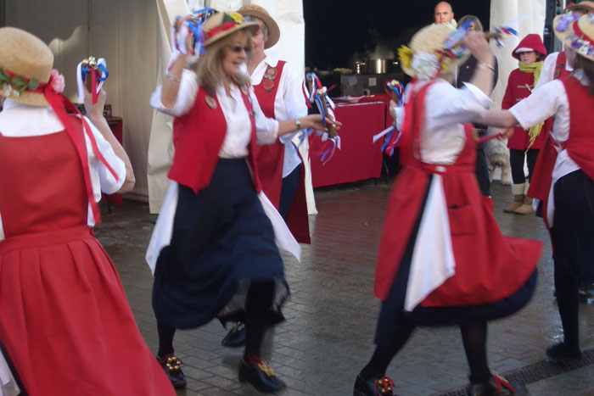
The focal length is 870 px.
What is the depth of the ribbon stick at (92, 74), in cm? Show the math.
Edge pixels: (93, 56), (94, 103)
Real size ≈ 18.8 cm
Size in pixels = √((94 - 93)² + (103 - 56)²) = 47 px
Distance = focal length × real size / size in pixels = 870 × 18.8 / 47 = 348.0 cm
